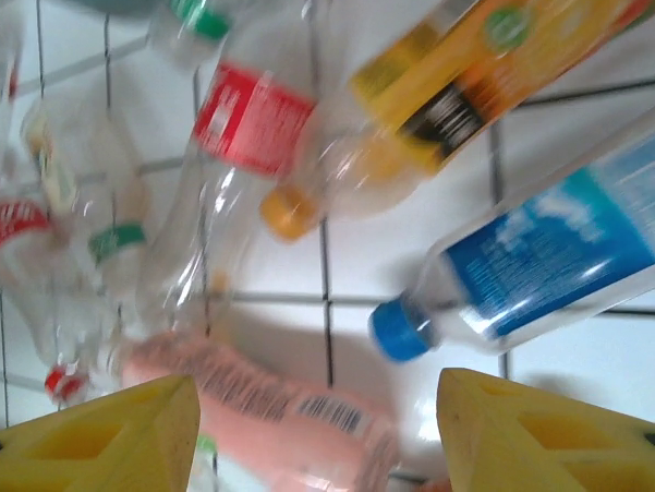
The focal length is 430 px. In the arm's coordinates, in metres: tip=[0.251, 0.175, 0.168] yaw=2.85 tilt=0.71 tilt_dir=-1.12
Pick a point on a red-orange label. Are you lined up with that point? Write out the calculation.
Red-orange label: at (252, 118)
Where the gripper would land if lowered straight down: (442, 319)
Error right in the image ≈ -0.087 m
Error up in the image ≈ 0.100 m
Image right, in the arm's axes = (cos(yaw), sin(yaw)) = (cos(2.85), sin(2.85)) = (-0.958, 0.287)
Image up, in the arm's axes = (-sin(yaw), cos(yaw)) = (-0.287, -0.958)
Move = error right × image right + error up × image up = -0.087 × (-0.958, 0.287) + 0.100 × (-0.287, -0.958) = (0.055, -0.121) m
Goal = tip + move = (0.251, 0.175) + (0.055, -0.121) = (0.306, 0.054) m
Length of the move = √(0.055² + (-0.121)²) = 0.133 m
Lined up (within 0.02 m)? 0.133 ≥ 0.02, so no
